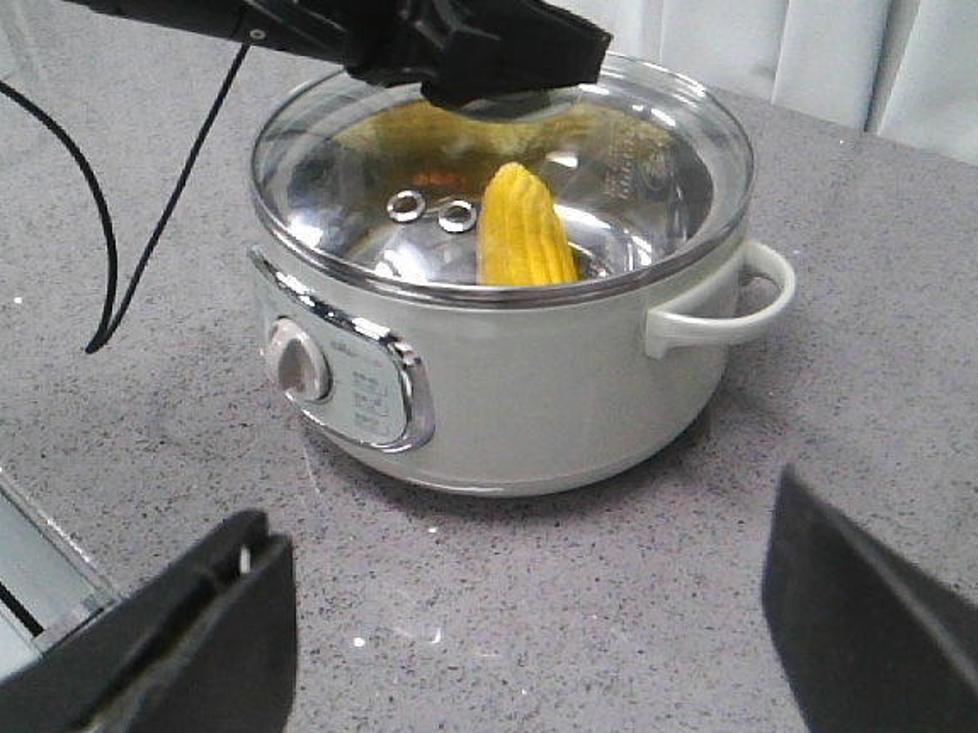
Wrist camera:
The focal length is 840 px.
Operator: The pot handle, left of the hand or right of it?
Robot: Right
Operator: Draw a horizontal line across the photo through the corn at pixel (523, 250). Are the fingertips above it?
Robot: No
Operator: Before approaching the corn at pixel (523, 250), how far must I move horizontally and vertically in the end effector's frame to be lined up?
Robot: 0.2 centimetres right, 3.6 centimetres down
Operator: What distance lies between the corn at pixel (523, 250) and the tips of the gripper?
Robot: About 30.8 centimetres
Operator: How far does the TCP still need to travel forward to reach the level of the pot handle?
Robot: About 21.7 centimetres
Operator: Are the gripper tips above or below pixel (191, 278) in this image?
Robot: Below
